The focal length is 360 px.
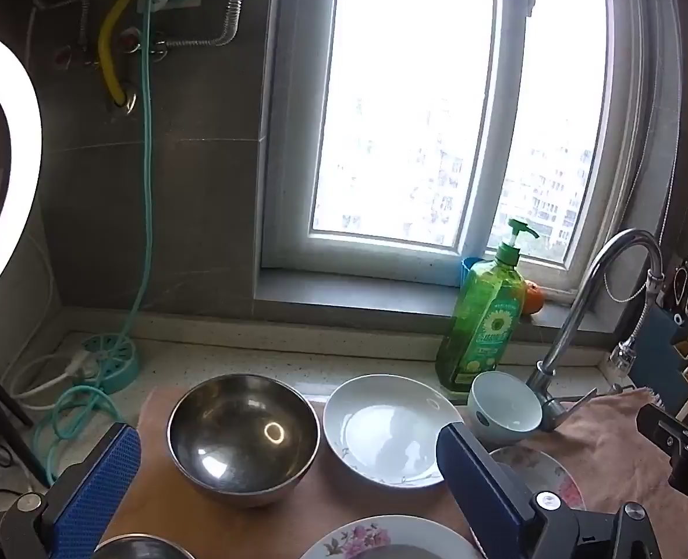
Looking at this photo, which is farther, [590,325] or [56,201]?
[590,325]

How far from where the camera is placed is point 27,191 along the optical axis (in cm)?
22.1

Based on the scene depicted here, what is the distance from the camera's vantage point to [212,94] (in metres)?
0.389

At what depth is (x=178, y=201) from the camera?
1.468 ft

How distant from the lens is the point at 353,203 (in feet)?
2.107

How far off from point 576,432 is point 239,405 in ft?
1.654

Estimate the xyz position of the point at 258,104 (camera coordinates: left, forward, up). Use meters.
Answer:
(0.099, 0.406, 0.224)

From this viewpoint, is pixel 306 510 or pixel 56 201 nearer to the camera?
pixel 306 510

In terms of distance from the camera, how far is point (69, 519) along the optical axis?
0.161ft

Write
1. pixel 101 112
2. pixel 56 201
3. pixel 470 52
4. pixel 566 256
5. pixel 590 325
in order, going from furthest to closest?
pixel 566 256 > pixel 590 325 > pixel 470 52 > pixel 56 201 > pixel 101 112

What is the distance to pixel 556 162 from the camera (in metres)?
0.664

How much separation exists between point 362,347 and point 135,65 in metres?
0.543

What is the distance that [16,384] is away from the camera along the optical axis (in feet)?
1.062

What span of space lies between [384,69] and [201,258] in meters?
0.433

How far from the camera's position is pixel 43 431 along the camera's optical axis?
12.38 inches

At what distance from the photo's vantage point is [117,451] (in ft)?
0.259

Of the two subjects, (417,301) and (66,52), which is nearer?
(66,52)

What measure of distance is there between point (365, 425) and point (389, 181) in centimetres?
41.8

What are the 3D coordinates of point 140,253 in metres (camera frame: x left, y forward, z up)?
(0.301, 0.474, 0.047)

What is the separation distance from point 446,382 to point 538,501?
51.2cm

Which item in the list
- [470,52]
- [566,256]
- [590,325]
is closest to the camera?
[470,52]

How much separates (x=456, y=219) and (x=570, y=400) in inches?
16.46

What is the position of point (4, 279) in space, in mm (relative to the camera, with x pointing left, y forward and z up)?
(465, 332, 18)
